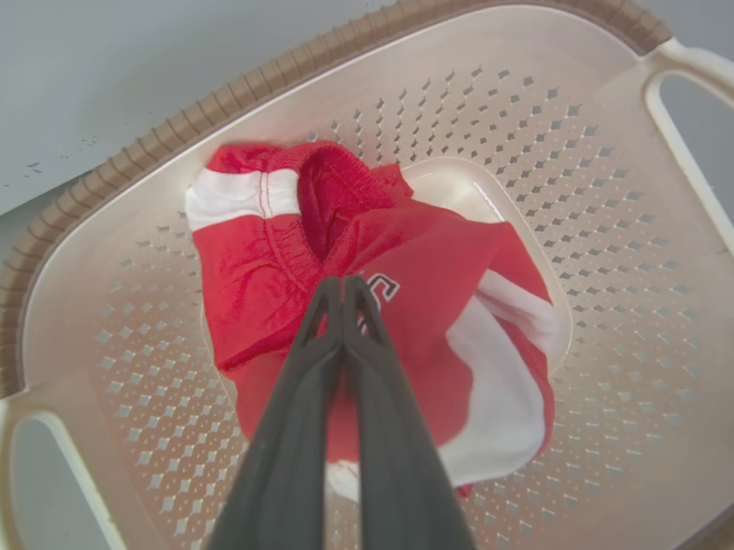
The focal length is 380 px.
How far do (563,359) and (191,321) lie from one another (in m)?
0.262

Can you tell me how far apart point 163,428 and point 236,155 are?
0.143 metres

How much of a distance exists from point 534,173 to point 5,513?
301 mm

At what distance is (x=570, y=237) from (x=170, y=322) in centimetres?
26.0

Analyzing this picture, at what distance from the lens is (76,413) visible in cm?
15.2

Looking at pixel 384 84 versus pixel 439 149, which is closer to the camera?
pixel 384 84

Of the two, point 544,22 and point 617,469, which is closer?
point 544,22

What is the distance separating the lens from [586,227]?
9.77 inches

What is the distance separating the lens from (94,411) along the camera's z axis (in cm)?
16.1

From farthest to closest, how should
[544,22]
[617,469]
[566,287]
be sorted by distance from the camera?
[566,287] → [617,469] → [544,22]

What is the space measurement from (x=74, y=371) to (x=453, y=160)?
244 mm

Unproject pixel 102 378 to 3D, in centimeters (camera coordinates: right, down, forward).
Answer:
(-12.2, 4.8, 16.9)

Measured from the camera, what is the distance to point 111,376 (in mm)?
173

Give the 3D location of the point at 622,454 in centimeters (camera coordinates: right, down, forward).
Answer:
(14.0, 9.9, 21.1)

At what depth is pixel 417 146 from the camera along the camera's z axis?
22.8cm

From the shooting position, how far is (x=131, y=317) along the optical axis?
18.3 cm

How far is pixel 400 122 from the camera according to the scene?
0.197 m

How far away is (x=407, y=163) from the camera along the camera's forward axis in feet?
0.803

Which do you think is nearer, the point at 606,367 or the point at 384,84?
the point at 384,84

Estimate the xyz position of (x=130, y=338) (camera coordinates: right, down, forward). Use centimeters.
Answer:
(-11.8, 3.2, 18.3)

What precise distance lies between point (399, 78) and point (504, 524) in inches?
9.21

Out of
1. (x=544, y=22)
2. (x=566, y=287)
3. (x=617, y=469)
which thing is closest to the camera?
(x=544, y=22)

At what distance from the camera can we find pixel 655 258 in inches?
8.27
